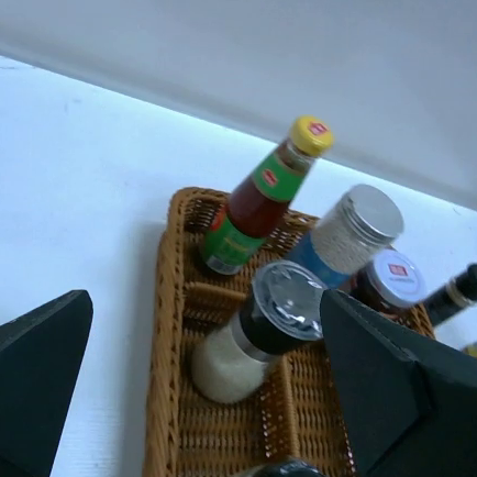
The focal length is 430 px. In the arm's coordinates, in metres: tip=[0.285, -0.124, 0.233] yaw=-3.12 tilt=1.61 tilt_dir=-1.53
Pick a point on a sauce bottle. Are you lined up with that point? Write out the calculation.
Sauce bottle: pixel (253, 210)
Spot straight below the gripper: (79, 467)
Offset right in the picture ≈ 0.084 m
Offset up in the picture ≈ 0.181 m
Picture right, in the arm's axes = (cos(yaw), sin(yaw)) = (cos(-3.12), sin(-3.12)) = (-1.000, -0.022)
Picture up, in the arm's axes = (-sin(yaw), cos(yaw)) = (0.022, -1.000)
Move = offset right · picture right + offset up · picture up = 0.084 · (-1.000, -0.022) + 0.181 · (0.022, -1.000) = (-0.080, -0.183) m
Goal = tip + move = (0.285, -0.124) + (-0.080, -0.183) = (0.205, -0.307) m
Length of the move = √((-0.080)² + (-0.183)²) = 0.200 m
Lined up (within 0.02 m)? 0.200 ≥ 0.02, so no
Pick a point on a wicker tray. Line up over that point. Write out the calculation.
Wicker tray: pixel (201, 441)
Spot straight below the gripper: (79, 467)
Offset right in the picture ≈ 0.089 m
Offset up in the picture ≈ 0.027 m
Picture right, in the arm's axes = (cos(yaw), sin(yaw)) = (cos(-3.12), sin(-3.12)) = (-1.000, -0.022)
Picture up, in the arm's axes = (-sin(yaw), cos(yaw)) = (0.022, -1.000)
Move = offset right · picture right + offset up · picture up = 0.089 · (-1.000, -0.022) + 0.027 · (0.022, -1.000) = (-0.088, -0.029) m
Goal = tip + move = (0.285, -0.124) + (-0.088, -0.029) = (0.197, -0.153) m
Length of the move = √((-0.088)² + (-0.029)²) = 0.093 m
Lined up before the move (within 0.02 m)? 0.093 ≥ 0.02, so no
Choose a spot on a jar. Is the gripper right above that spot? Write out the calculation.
Jar: pixel (277, 318)
Spot straight below the gripper: (79, 467)
Offset right in the picture ≈ 0.084 m
Offset up in the picture ≈ 0.063 m
Picture right, in the arm's axes = (cos(yaw), sin(yaw)) = (cos(-3.12), sin(-3.12)) = (-1.000, -0.022)
Picture up, in the arm's axes = (-sin(yaw), cos(yaw)) = (0.022, -1.000)
Move = offset right · picture right + offset up · picture up = 0.084 · (-1.000, -0.022) + 0.063 · (0.022, -1.000) = (-0.083, -0.065) m
Goal = tip + move = (0.285, -0.124) + (-0.083, -0.065) = (0.202, -0.189) m
Length of the move = √((-0.083)² + (-0.065)²) = 0.105 m
Lined up (within 0.02 m)? 0.105 ≥ 0.02, so no
